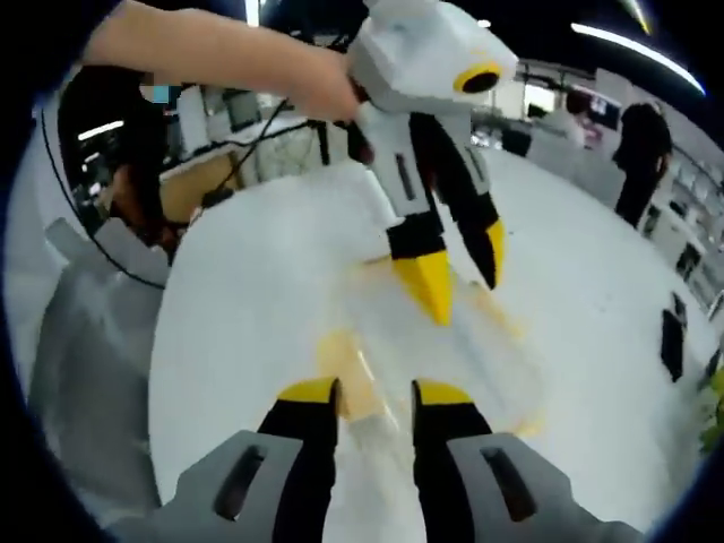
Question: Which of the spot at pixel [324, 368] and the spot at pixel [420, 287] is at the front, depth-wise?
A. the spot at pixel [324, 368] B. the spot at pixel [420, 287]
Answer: B

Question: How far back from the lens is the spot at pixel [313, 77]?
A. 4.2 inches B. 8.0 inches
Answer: A

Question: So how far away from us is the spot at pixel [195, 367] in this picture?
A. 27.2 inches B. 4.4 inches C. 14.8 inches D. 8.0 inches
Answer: D

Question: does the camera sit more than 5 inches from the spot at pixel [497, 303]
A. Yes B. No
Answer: A

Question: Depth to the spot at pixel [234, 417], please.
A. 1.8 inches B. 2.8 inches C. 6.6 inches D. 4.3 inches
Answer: C

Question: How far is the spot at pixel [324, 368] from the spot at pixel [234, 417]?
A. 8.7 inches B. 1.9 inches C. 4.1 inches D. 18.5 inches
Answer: C

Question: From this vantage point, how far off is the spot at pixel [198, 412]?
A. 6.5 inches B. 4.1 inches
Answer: A

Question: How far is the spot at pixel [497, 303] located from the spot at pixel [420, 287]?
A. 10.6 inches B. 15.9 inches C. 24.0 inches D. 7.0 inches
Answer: D

